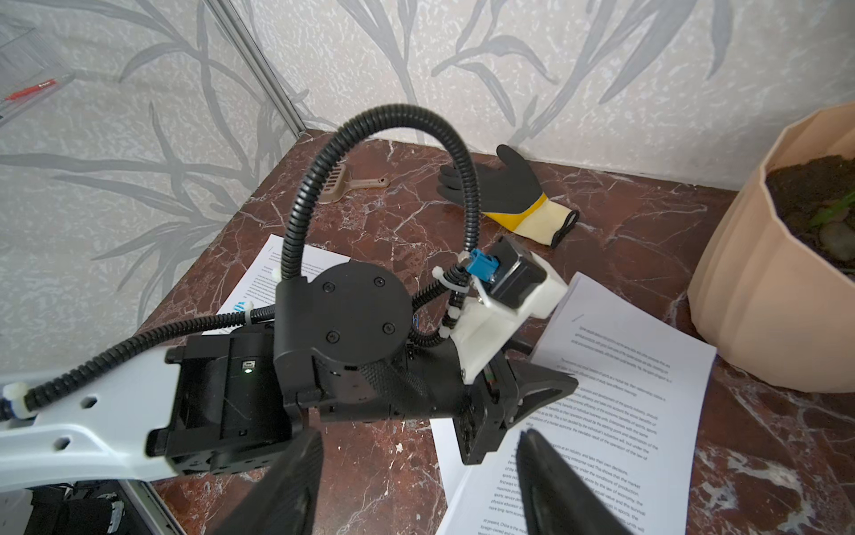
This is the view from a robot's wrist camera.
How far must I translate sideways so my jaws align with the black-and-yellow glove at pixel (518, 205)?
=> Roughly 15.4 cm right for the black-and-yellow glove at pixel (518, 205).
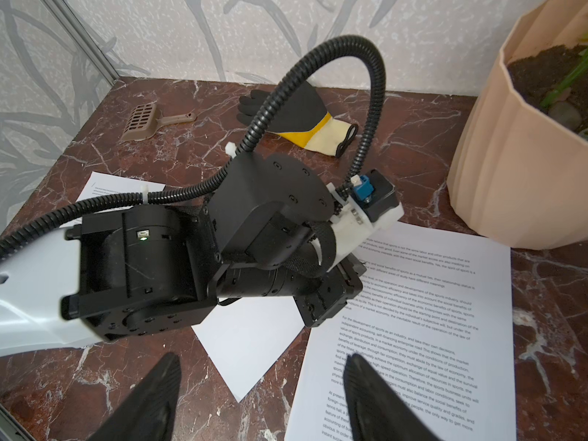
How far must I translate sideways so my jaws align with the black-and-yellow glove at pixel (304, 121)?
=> Roughly 7.5 cm right for the black-and-yellow glove at pixel (304, 121).
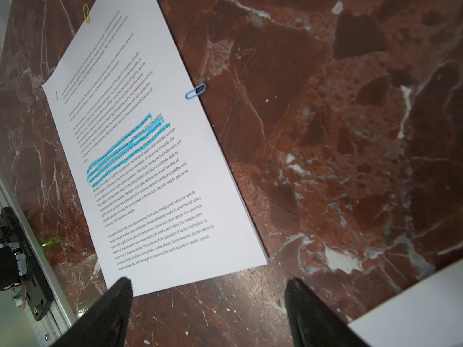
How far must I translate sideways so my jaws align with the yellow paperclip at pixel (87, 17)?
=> Roughly 14.4 cm left for the yellow paperclip at pixel (87, 17).
